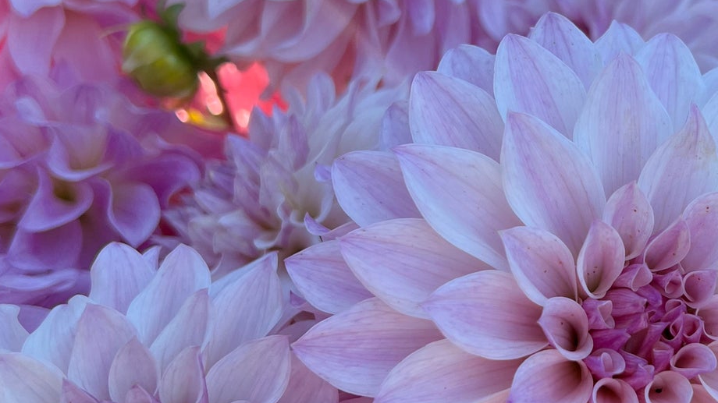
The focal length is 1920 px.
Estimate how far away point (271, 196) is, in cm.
46.1
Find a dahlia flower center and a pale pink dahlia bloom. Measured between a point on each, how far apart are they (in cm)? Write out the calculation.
Dahlia flower center: pixel (643, 326), depth: about 41.2 cm
Pale pink dahlia bloom: pixel (627, 352), depth: about 41.4 cm
Difference in the image plane: about 0.7 cm
Depth difference = 41.4 - 41.2 = 0.2 cm
Distance = sqrt(difference in the image plane^2 + depth difference^2) = sqrt(0.7^2 + 0.2^2) = 0.7 cm
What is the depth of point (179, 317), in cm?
42.2
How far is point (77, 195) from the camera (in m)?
0.504
